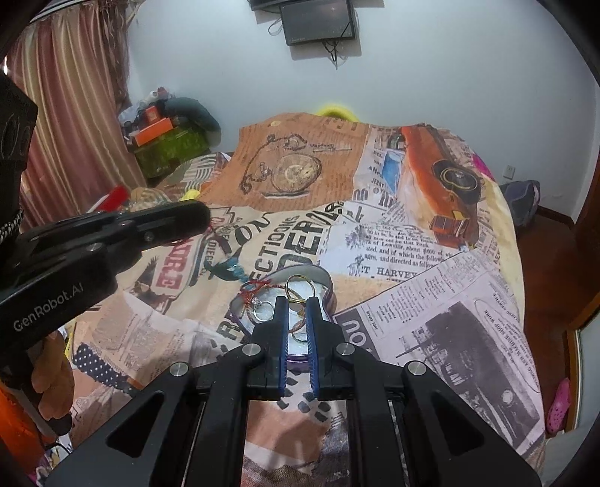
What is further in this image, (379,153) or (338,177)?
(379,153)

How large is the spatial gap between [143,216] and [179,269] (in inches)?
9.52

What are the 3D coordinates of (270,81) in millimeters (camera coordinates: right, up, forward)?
(-135, 1055, 1190)

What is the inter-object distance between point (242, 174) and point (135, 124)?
1.412 m

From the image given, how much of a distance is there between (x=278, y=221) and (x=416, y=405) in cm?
32.0

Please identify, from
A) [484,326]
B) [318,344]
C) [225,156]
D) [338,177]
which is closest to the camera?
[318,344]

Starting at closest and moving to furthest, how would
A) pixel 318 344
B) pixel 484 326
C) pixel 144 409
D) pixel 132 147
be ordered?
pixel 144 409
pixel 318 344
pixel 484 326
pixel 132 147

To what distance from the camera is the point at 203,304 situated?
0.801ft

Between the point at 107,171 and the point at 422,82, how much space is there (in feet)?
7.281

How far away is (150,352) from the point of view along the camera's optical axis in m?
0.201

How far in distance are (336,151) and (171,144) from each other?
4.294 ft

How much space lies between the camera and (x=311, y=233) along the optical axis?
296 millimetres

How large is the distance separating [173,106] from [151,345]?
1611mm

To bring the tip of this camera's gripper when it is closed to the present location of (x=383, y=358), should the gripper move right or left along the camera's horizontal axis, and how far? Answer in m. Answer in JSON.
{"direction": "right", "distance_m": 0.079}

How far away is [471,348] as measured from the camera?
15.1 centimetres

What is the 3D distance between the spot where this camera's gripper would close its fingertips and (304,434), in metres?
0.109

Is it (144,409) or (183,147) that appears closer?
(144,409)

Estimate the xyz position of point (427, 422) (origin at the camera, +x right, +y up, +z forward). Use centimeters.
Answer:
(3.7, -4.8, 4.2)

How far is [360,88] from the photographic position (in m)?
1.058

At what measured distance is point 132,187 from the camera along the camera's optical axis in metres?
1.503

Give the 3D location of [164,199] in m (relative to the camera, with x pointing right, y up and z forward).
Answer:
(-0.562, 0.211, 0.897)

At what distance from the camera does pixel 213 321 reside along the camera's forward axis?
8.92 inches

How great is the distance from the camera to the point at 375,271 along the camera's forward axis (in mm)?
248

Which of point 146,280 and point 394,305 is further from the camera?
point 146,280

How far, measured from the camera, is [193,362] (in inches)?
7.48

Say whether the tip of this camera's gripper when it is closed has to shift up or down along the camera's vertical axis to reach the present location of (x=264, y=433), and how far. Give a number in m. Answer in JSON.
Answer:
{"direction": "down", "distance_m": 0.110}

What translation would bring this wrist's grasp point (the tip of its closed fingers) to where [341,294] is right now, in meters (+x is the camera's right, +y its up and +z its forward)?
(0.051, -0.013, 0.108)
